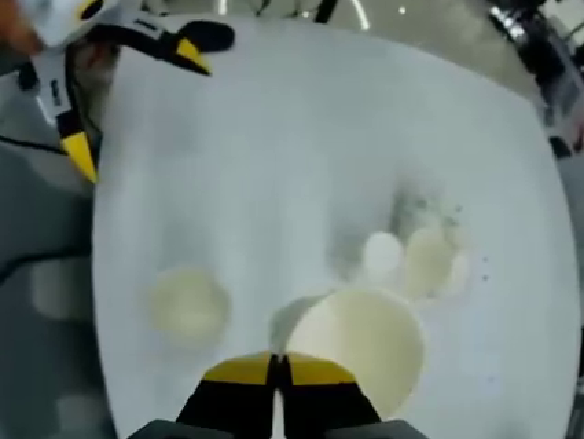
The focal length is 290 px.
Estimate the depth separation of the spot at (499,147) relative to the spot at (173,346). No need to be exact.
Answer: 26 centimetres
Guess how far the spot at (28,211) is from the lens. No need to be exact.
Answer: 22 centimetres
Is the spot at (150,266) nearer the camera than the spot at (323,207), or is it the reverse?
Answer: The spot at (150,266)
how far away is the table @ (275,138) from the spot at (499,147)
No need to be exact.
Answer: 54 centimetres
Camera-to-table @ (275,138) range? No need to be exact.
Answer: 38 centimetres
Give the depth of the spot at (389,277) relative to the camera. No need to be exact.
Answer: 29 centimetres
So how far away from us is the spot at (256,267) in this picture? No need to be exact.
Answer: 33 centimetres
